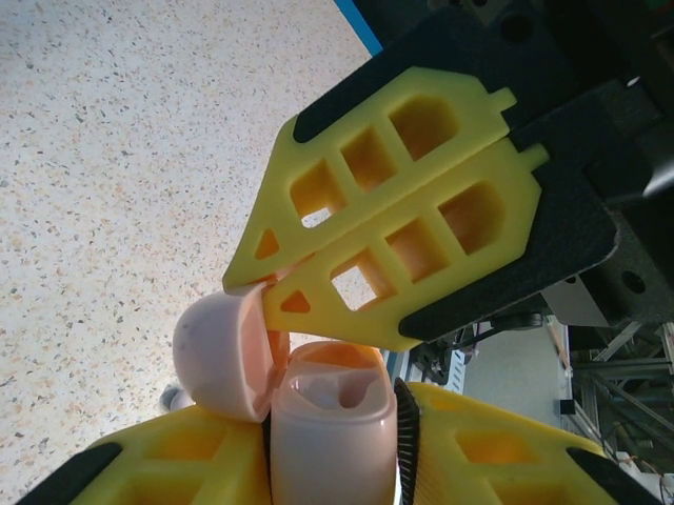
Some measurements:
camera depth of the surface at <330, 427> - 6.1 cm
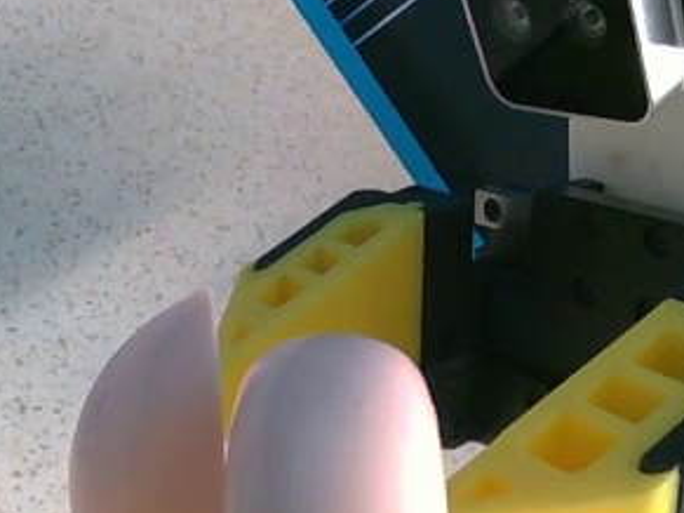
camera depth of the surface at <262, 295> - 19.2 cm
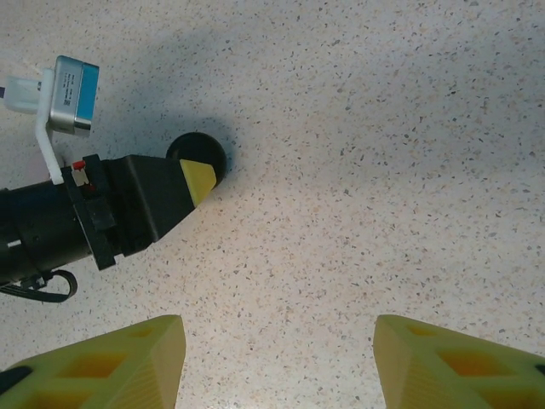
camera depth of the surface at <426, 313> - 21.9 cm
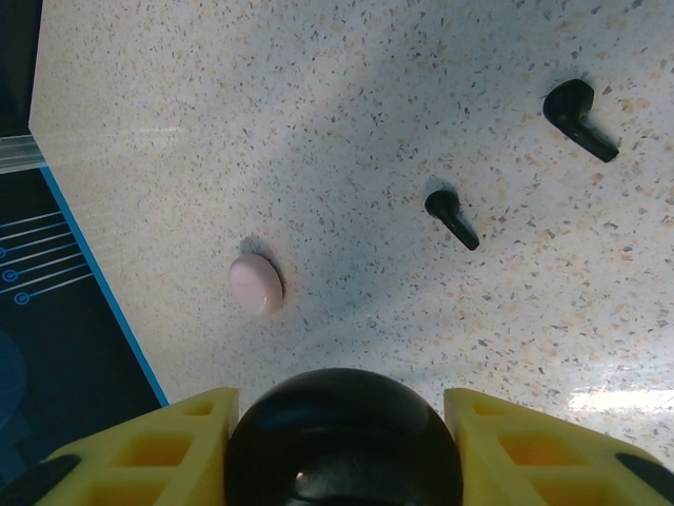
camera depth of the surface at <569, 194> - 16.3 cm
